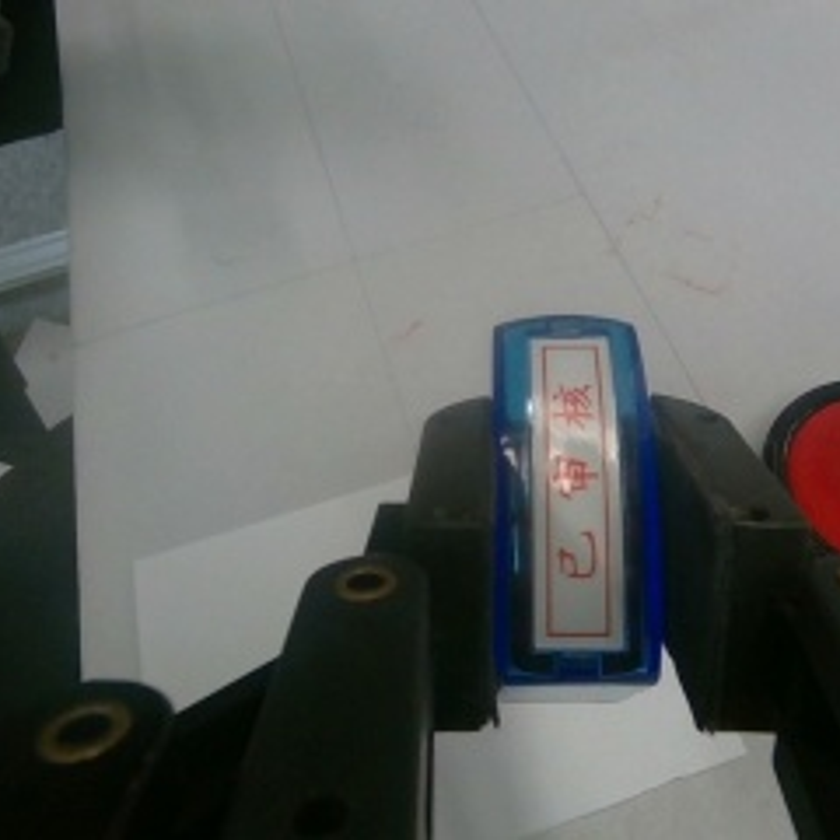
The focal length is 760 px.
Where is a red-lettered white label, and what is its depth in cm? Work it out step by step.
Location: (572, 400)
Edge pixels: (579, 341), (579, 649)
Apparent size = 649 - 341 = 308 px
True size ≈ 3.7 cm
Distance from the camera = focal length · true size / apparent size = 760 · 3.7 / 308 = 9.1 cm
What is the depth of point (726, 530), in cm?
7.4
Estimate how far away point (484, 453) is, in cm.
9.1
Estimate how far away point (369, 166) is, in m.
0.311
